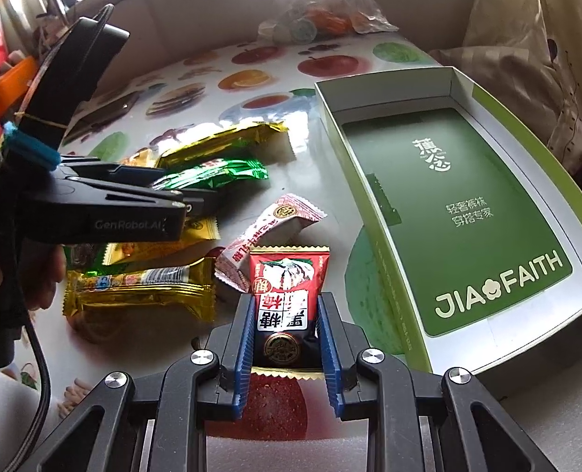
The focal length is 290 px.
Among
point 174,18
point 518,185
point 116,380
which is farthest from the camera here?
point 174,18

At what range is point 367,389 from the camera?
2.75 inches

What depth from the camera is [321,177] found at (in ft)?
0.676

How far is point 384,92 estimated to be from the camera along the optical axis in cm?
23.6

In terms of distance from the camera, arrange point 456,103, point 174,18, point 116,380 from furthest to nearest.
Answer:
point 174,18
point 456,103
point 116,380

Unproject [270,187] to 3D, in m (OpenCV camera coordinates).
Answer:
(-0.015, -0.036, 0.209)

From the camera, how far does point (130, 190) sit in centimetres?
13.1

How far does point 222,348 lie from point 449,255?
0.436ft

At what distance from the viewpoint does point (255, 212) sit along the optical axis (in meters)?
0.198

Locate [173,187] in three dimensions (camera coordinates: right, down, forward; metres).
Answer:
(-0.085, -0.035, 0.194)

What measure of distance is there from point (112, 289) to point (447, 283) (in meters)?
0.196

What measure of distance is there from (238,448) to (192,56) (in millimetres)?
642

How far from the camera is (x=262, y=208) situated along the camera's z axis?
19.9cm

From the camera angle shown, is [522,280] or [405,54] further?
[405,54]

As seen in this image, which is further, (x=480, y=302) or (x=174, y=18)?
(x=174, y=18)

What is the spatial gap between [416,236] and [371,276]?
0.124ft

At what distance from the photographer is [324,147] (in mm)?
226

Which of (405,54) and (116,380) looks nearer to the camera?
(116,380)

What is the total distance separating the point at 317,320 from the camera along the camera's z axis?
0.111 metres

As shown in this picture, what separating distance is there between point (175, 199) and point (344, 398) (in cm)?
13.1

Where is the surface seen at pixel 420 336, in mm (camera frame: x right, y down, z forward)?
(50, 39, 98)

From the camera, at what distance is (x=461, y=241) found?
152 millimetres

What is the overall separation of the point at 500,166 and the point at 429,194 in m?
0.076
